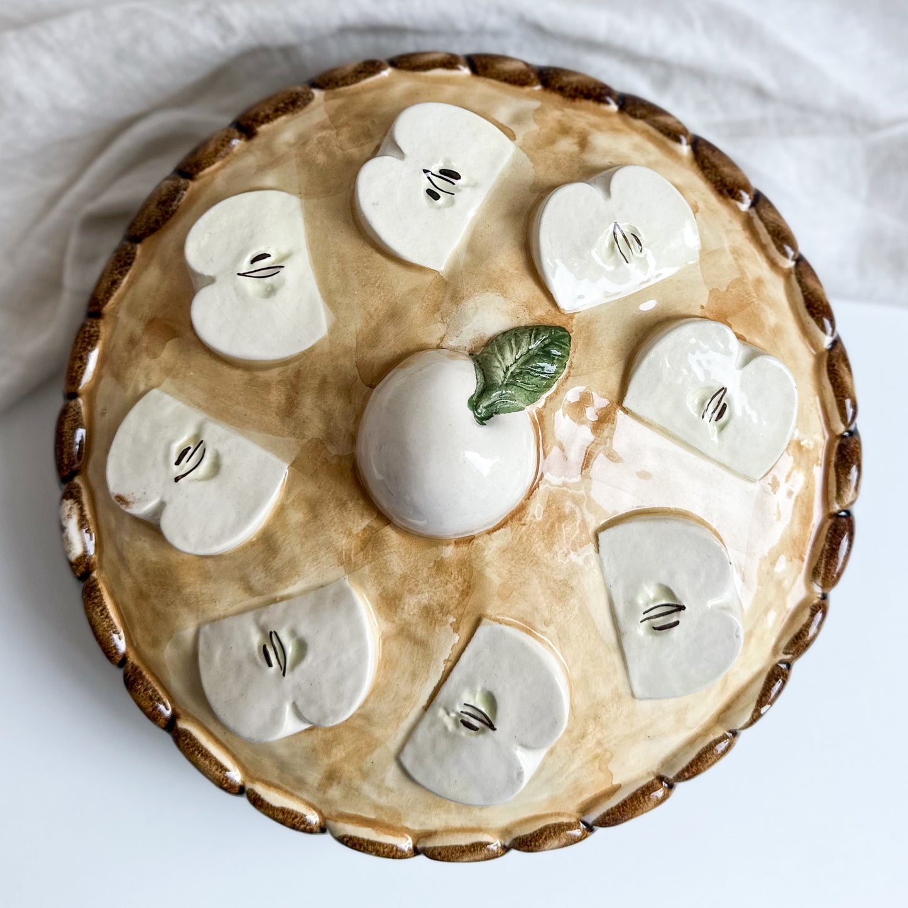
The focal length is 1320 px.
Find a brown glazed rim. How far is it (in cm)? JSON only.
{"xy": [824, 536], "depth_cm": 46.7}
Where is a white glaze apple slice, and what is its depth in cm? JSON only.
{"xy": [489, 719], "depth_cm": 42.5}
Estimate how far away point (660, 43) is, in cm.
54.1
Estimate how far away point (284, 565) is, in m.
0.427
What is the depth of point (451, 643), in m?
0.423
